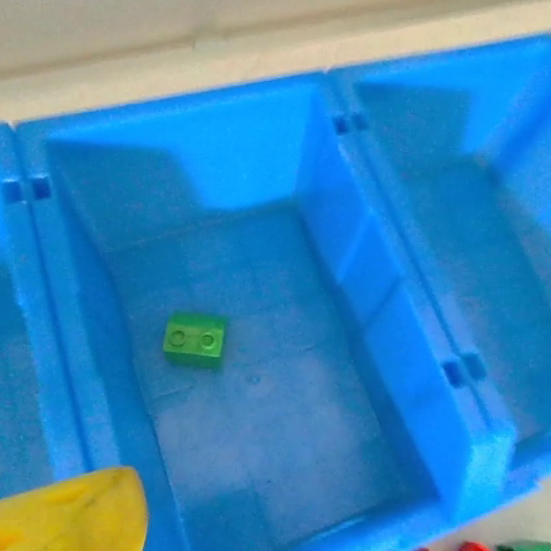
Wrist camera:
(1) Is the green lego seen at column 196, row 334's width bigger than 74 mm?
Solution: no
(2) For this image, determine the depth of the green lego seen at column 196, row 334.
Solution: 297 mm
